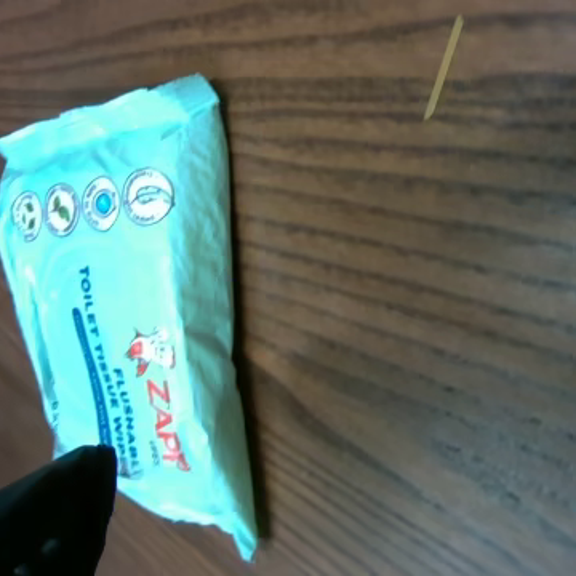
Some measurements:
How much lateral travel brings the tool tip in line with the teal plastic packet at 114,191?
0.065 m left
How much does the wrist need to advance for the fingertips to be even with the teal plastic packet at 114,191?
0.061 m
